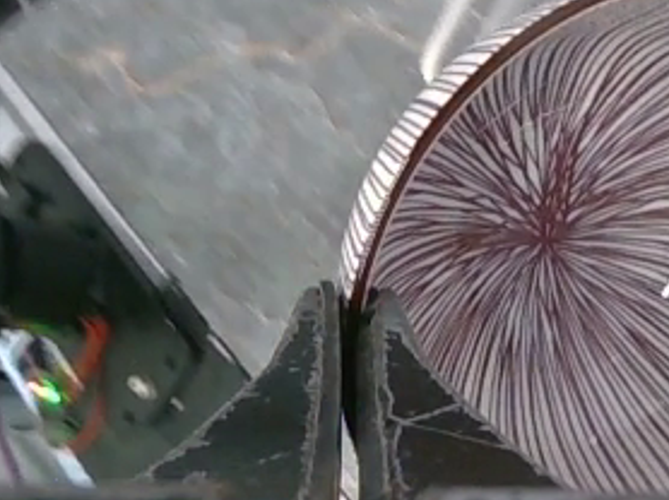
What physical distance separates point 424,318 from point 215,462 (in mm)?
89

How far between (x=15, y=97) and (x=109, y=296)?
167mm

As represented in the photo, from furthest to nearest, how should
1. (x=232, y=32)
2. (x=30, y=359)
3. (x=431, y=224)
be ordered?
(x=30, y=359) → (x=232, y=32) → (x=431, y=224)

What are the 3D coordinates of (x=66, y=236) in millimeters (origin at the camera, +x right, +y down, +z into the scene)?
(-145, -8, 515)

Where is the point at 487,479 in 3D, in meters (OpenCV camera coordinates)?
(0.013, 0.019, 0.078)

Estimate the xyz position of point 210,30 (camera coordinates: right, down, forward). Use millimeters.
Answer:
(-68, -122, 517)

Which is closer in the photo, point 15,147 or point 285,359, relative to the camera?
point 285,359

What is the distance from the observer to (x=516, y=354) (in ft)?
0.579

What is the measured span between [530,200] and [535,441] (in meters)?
0.045

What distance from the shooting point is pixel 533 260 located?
176 mm

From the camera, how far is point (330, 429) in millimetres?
92

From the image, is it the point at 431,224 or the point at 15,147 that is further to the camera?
the point at 15,147

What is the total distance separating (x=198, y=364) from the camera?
1.614 feet

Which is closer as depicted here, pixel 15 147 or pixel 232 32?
pixel 232 32

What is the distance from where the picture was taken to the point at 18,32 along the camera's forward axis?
60.9cm

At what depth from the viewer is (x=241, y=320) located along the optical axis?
484mm

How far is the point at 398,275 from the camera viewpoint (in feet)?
0.532

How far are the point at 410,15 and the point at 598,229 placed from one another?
0.958 ft

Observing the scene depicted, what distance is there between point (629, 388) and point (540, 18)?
0.251 ft

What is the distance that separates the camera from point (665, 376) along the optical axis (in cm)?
18.1

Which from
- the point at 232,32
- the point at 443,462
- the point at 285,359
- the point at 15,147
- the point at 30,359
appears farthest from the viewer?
the point at 15,147

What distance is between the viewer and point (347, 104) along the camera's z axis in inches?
18.20

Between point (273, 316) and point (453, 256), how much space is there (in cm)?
31.2
